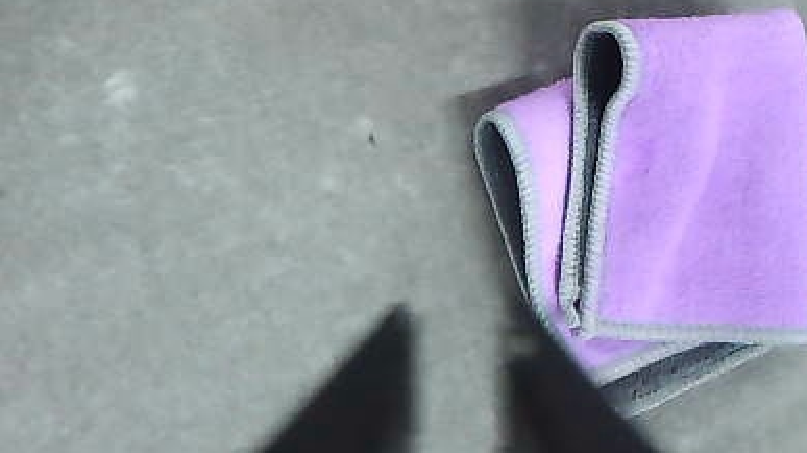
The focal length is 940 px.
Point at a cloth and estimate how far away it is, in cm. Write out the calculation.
Position in the image: (651, 180)
Endpoints: (638, 19), (657, 363)
Span in pixels = √((657 - 638)² + (363 - 19)²) = 345 px
Actual span ≈ 12.4 cm
Depth = focal length × actual span / span in pixels = 940 × 12.4 / 345 = 33.8 cm
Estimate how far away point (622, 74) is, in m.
0.331
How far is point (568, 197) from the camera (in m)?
0.325
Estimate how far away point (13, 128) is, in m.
0.268
